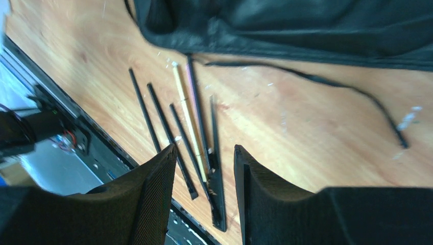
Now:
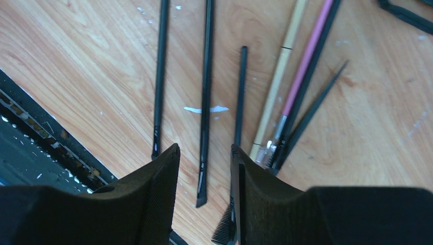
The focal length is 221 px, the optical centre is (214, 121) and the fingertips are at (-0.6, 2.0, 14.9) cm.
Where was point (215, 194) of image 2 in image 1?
[200, 190]
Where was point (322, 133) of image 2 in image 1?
[231, 141]
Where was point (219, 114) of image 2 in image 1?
[179, 141]
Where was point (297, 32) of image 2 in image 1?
[185, 90]
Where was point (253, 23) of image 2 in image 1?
[169, 92]
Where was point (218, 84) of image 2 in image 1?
[171, 126]
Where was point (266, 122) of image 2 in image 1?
[195, 141]
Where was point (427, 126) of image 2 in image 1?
[292, 122]
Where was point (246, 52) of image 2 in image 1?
[173, 106]
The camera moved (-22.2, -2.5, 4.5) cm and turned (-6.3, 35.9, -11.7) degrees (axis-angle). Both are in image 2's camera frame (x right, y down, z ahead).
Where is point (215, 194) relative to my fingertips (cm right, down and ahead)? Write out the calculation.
Match in image 1: (200, 190)
Lens distortion: small
Without the rotation = (200, 190) rotated by (6.3, -35.9, 11.7) degrees = (19, 158)
Parallax in x = 19 - 215 = -196 px
Pixels from centre = 19 - 214 = -195 px
Depth = (focal length * move right - pixels from centre * move ahead) / parallax = (221 * (-22.2) - (-195) * 4.5) / (-196) = (-4906.2 - (-877.5)) / (-196) = -4028.7 / (-196) = 20.6 cm
Right of the camera = (x - centre x) * depth / focal length = (215 - 214) * 20.6 / 221 = 0.1 cm
Down from the camera = (y - centre y) * depth / focal length = (194 - 121) * 20.6 / 221 = 6.8 cm
Offset = (right, down, depth) - fingertips = (0.1, 6.8, 20.6) - (-0.6, 2.0, 14.9) = (0.7, 4.8, 5.7) cm
Between the fingers? no
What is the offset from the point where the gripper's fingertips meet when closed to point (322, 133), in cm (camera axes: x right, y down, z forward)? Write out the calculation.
Match in image 1: (231, 141)
Lens distortion: small
Without the rotation = (231, 141) rotated by (6.3, -35.9, 11.7) degrees = (77, 105)
Parallax in x = 77 - 322 = -245 px
Pixels from centre = 77 - 214 = -137 px
Depth = (focal length * move right - pixels from centre * move ahead) / parallax = (221 * (-22.2) - (-137) * 4.5) / (-245) = (-4906.2 - (-616.5)) / (-245) = -4289.7 / (-245) = 17.5 cm
Right of the camera ≈ 8.7 cm
Down from the camera ≈ 1.0 cm
Offset = (right, down, depth) - fingertips = (8.7, 1.0, 17.5) - (-0.6, 2.0, 14.9) = (9.3, -1.0, 2.6) cm
Between the fingers? no
